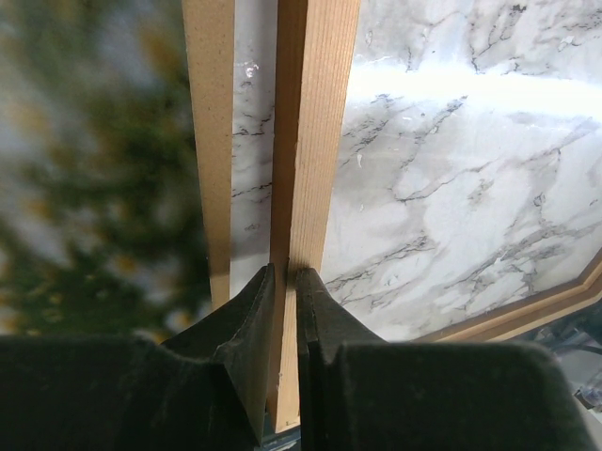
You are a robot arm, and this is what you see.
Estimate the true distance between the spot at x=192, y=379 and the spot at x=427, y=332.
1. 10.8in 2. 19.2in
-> 1.
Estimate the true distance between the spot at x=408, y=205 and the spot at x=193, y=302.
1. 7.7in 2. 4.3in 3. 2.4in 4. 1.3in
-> 2.
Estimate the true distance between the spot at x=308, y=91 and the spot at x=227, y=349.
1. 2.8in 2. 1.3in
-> 1.
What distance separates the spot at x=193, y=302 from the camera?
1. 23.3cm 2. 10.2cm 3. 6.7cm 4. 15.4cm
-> 4.
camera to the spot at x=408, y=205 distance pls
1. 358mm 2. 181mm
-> 2.
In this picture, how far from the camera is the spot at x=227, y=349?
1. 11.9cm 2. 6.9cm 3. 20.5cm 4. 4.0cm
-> 2.
